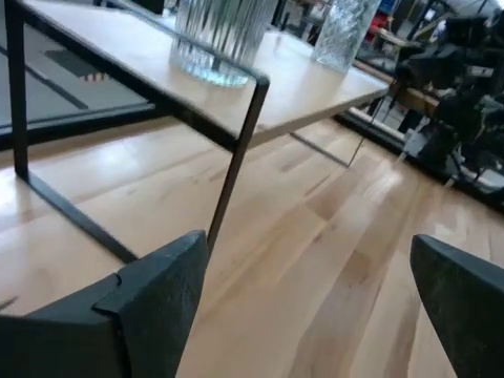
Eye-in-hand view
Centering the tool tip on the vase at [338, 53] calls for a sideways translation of 6.2 centimetres right.
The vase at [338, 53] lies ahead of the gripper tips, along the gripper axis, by 39.0 centimetres.
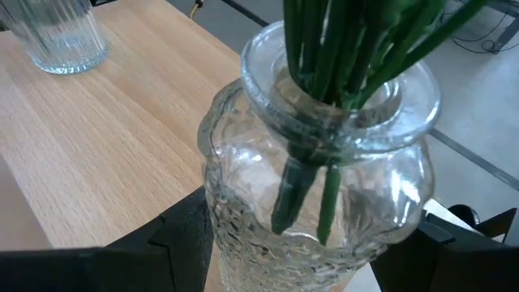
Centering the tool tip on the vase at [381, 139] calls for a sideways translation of 1.5 centimetres right.
